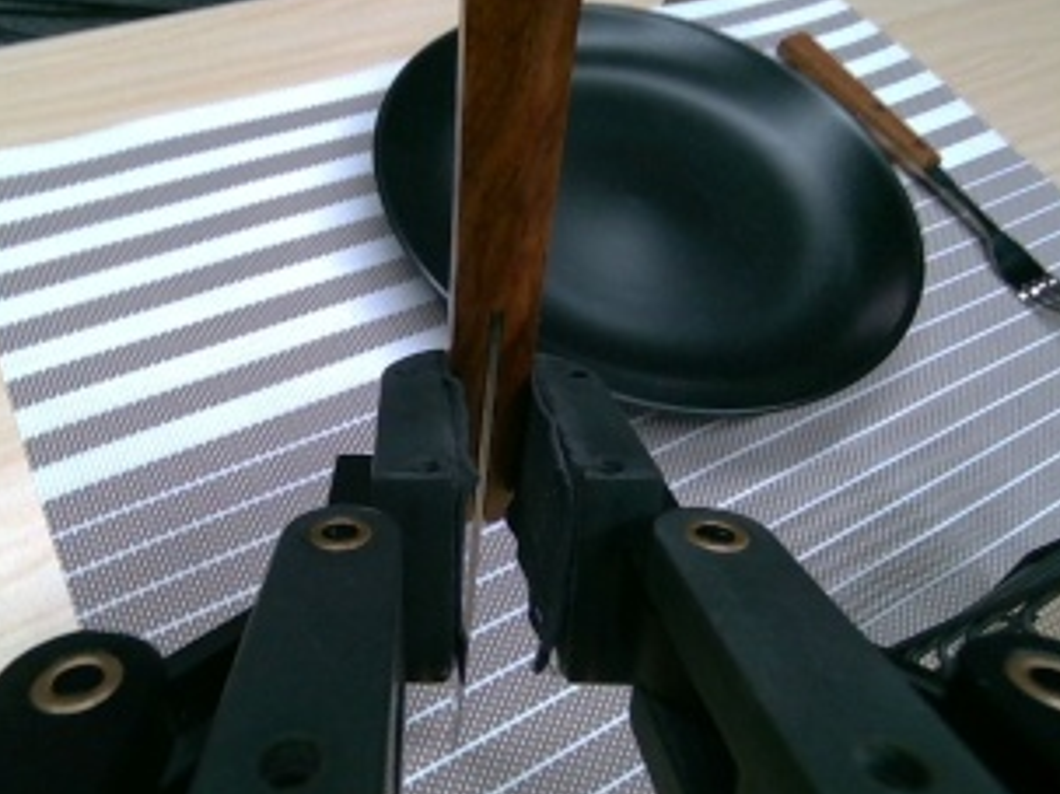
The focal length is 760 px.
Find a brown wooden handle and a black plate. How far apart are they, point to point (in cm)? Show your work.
Brown wooden handle: pixel (802, 50), depth: about 37.0 cm
Black plate: pixel (736, 267), depth: about 29.1 cm
Difference across the image: about 13.6 cm
Depth difference = 37.0 - 29.1 = 7.9 cm
Straight-line distance = sqrt(difference across the image^2 + depth difference^2) = sqrt(13.6^2 + 7.9^2) = 15.7 cm
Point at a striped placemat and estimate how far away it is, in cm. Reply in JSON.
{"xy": [208, 299], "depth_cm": 26.7}
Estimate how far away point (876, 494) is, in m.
0.255
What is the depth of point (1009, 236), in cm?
32.2
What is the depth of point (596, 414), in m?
0.091
